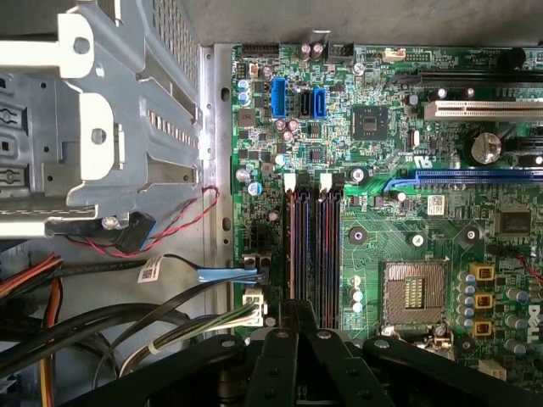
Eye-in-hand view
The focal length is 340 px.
does the spot at pixel (262, 254) sit further than 20 inches away from the lens No.
If you stretched a string from the spot at pixel (305, 263) straight to the spot at pixel (164, 61), how long would it be in inches? 5.4
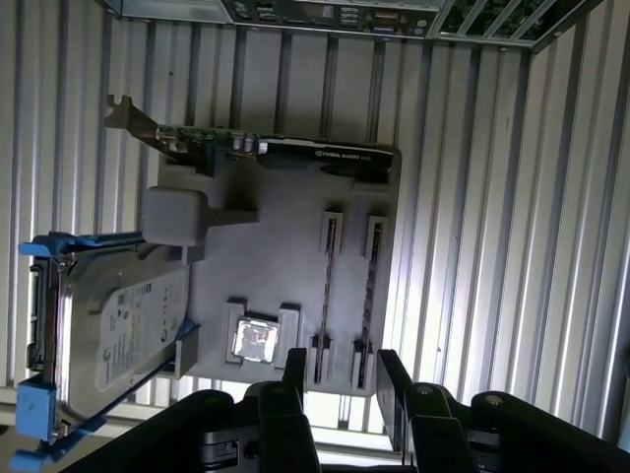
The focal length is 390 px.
does the spot at pixel (1, 359) sit further than 24 inches away from the lens No.
If you stretched a string from the spot at pixel (478, 148) straight to the spot at pixel (496, 276), how long would it be in inches? 4.3
